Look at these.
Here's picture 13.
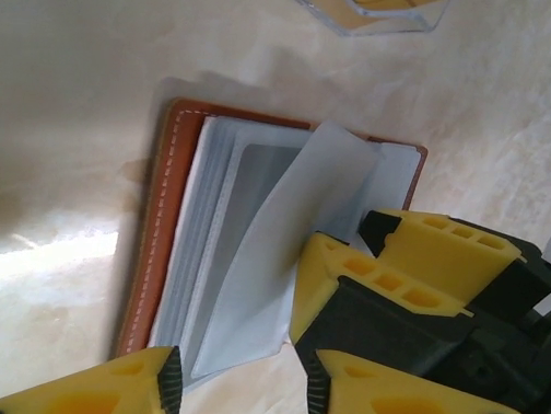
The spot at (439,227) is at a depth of 197 mm.
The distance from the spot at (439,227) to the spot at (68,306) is 155 mm.
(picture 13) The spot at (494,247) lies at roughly 184 mm from the camera.
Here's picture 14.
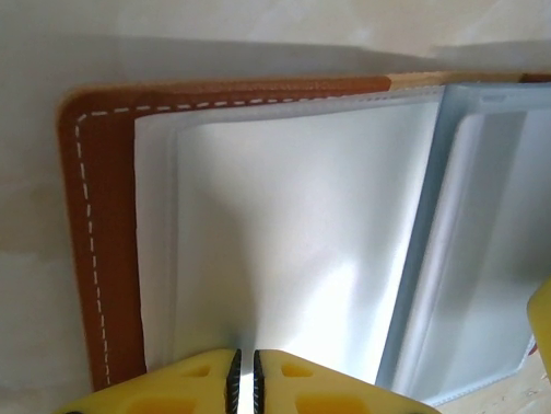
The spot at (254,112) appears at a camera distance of 72 mm.
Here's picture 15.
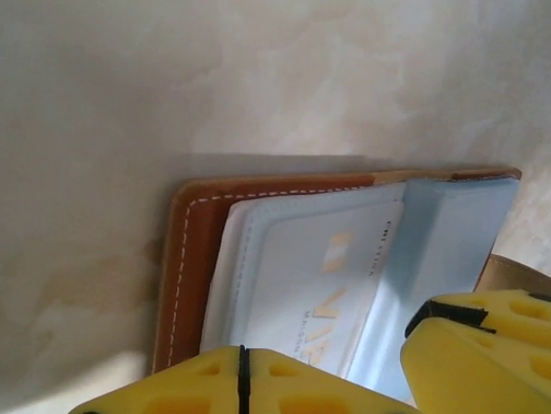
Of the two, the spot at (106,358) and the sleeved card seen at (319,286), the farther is the sleeved card seen at (319,286).
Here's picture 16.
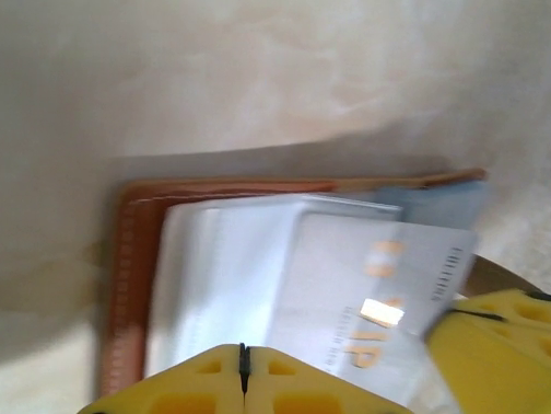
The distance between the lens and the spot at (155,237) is 89 mm.
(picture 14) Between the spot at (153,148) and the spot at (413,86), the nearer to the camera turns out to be the spot at (153,148).
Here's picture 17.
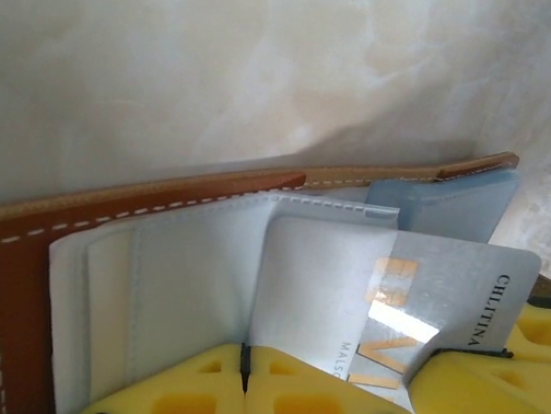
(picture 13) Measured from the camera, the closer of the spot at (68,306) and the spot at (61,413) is the spot at (61,413).
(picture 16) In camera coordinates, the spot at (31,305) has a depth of 81 mm.
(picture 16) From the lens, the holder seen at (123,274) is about 88 mm away.
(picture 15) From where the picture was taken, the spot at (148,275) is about 87 mm away.
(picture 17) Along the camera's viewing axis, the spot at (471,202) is 113 mm out.
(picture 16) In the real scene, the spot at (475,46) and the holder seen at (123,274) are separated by 144 mm, point to point.
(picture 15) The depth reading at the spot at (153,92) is 73 mm.
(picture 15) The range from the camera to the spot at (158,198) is 82 mm.
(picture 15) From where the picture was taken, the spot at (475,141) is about 155 mm away.
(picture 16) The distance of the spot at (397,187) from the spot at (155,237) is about 76 mm.
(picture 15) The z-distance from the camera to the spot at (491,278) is 197 mm.
